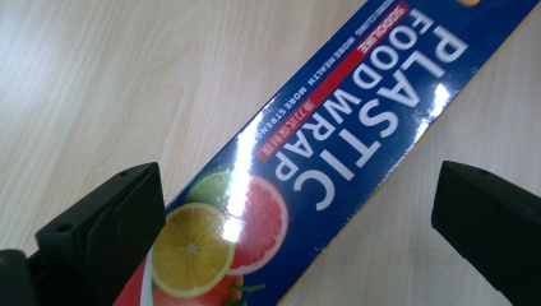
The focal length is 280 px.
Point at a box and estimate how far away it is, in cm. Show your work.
Position in the image: (262, 211)
Edge pixels: (268, 102), (373, 193)
Size in pixels = √((373 − 268)² + (193 − 102)²) = 139 px
Physical size ≈ 4.9 cm
Depth = focal length × physical size / size in pixels = 280 × 4.9 / 139 = 9.9 cm
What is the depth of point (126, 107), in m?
0.163
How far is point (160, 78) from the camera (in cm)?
16.6
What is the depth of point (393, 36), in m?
0.104
